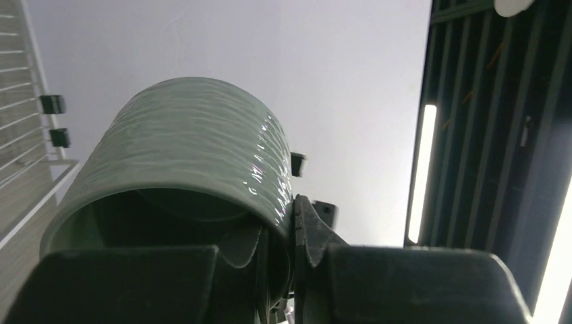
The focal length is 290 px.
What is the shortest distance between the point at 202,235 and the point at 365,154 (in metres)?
0.72

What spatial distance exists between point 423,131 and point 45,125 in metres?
2.29

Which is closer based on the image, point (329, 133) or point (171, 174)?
point (171, 174)

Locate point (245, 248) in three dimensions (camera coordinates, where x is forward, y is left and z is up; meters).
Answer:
(0.078, 0.011, -0.023)

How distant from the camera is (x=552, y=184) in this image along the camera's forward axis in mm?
1572

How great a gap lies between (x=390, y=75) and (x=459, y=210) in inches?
64.37

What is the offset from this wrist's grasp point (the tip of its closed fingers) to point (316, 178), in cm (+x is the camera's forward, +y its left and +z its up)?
(65.7, -8.6, -2.2)

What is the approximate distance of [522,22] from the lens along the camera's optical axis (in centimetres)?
151.4

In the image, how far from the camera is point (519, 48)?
155.3 cm

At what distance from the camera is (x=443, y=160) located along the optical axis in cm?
216.4

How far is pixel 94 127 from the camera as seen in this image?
0.62 meters

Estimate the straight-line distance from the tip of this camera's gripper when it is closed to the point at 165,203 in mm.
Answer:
71

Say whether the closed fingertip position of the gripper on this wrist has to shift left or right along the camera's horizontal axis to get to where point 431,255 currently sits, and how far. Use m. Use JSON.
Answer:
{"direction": "right", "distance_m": 0.019}

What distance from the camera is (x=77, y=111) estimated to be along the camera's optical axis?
0.60 metres

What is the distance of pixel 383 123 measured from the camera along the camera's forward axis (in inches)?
31.93

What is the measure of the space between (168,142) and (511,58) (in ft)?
6.61

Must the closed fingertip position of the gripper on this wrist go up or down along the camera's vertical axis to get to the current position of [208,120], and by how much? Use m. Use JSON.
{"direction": "up", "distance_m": 0.035}

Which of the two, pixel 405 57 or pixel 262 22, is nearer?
pixel 262 22

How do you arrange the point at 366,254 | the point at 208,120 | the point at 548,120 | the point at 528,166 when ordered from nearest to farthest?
the point at 366,254 < the point at 208,120 < the point at 548,120 < the point at 528,166

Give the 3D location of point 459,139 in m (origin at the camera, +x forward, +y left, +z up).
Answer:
(1.998, -1.201, 0.169)

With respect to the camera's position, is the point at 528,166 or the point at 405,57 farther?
the point at 528,166

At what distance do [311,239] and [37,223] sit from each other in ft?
2.16

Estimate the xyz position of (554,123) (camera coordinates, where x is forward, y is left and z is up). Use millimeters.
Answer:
(1479, -1380, 209)

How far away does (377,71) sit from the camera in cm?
76.0

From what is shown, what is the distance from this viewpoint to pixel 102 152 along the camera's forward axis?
105mm

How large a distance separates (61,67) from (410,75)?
2.670 ft

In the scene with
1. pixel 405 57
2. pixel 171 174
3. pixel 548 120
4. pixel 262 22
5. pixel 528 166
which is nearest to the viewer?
pixel 171 174
